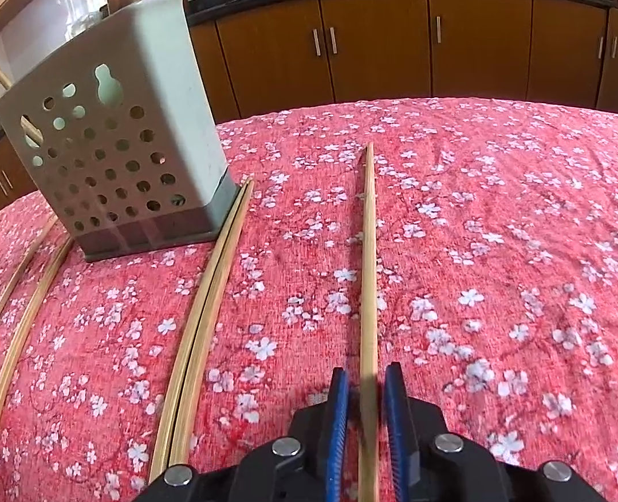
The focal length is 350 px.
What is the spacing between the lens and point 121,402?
0.465 ft

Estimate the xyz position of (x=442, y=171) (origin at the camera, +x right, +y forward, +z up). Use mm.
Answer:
(86, 219, 54)

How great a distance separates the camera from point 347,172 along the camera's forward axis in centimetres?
23.6

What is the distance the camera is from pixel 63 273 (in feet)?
0.773

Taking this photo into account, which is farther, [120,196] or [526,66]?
[526,66]

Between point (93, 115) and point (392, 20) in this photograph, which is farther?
point (392, 20)

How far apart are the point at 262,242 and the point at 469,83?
1357 millimetres

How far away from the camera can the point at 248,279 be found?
0.180 metres

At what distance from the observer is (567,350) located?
0.365ft

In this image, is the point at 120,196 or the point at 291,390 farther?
the point at 120,196

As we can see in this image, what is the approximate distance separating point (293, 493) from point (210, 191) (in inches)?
6.93

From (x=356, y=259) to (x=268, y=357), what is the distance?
0.213 feet

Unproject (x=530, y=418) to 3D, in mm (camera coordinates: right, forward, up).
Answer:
(78, 98, -59)

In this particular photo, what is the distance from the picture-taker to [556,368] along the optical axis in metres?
0.108

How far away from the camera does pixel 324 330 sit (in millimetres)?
147

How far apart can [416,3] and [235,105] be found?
790 millimetres

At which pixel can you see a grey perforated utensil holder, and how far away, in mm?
(121, 145), 170 mm

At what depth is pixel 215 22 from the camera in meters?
1.086
